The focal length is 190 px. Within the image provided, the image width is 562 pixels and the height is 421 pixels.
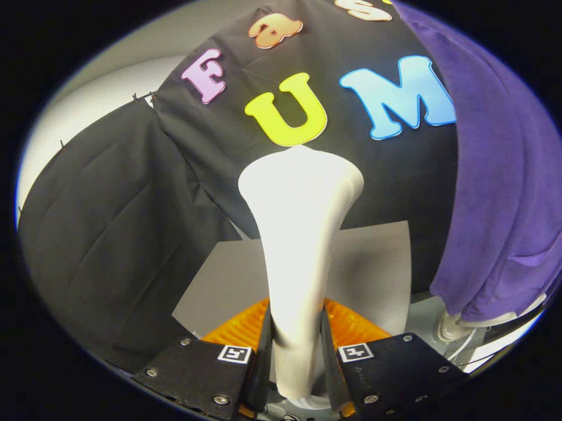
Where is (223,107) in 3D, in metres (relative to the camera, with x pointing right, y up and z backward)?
(-0.257, 0.516, -0.696)

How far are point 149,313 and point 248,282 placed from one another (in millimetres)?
808

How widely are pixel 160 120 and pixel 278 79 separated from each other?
2.309 ft

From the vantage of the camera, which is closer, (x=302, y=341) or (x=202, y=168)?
(x=302, y=341)

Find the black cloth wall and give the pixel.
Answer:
(106,234)

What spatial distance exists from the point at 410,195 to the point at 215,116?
2.928 ft

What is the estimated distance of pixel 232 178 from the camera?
90.1 cm

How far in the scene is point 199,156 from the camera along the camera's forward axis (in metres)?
0.880

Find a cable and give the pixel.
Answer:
(467, 341)

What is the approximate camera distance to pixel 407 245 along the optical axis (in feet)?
0.756

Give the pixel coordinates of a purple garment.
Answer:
(499,193)

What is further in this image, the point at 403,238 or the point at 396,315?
the point at 403,238

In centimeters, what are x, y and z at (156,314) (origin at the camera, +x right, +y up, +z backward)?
(-66.4, -60.3, -69.5)

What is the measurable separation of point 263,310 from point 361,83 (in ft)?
2.276

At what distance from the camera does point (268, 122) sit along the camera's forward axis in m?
0.684

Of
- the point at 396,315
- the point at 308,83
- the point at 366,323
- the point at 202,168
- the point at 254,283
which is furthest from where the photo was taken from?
the point at 202,168

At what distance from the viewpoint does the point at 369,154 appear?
0.594 m

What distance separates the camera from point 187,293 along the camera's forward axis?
0.447 metres

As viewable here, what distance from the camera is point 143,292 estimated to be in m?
0.684

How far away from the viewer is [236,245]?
0.514 m

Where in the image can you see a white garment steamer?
(297, 234)
